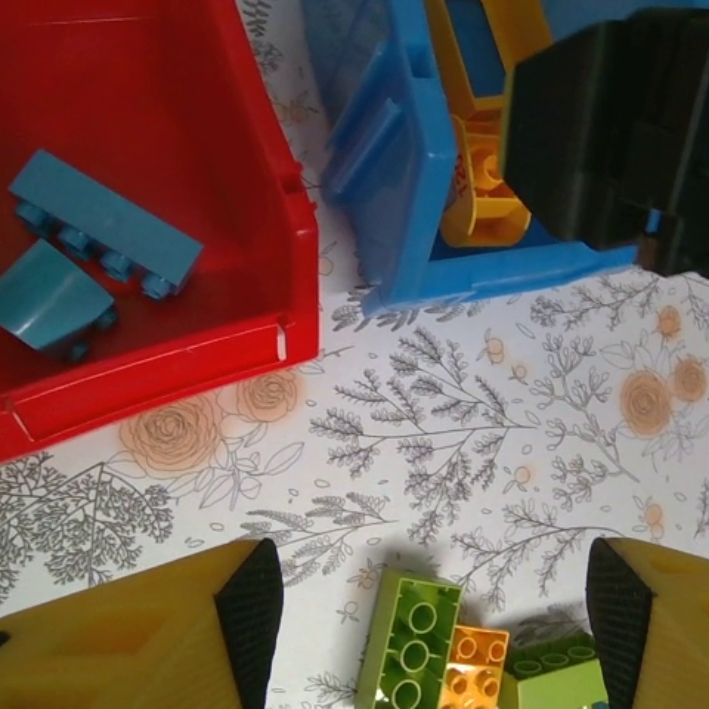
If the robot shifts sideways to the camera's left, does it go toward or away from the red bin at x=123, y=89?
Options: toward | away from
toward
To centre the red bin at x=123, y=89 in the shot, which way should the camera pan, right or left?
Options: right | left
left
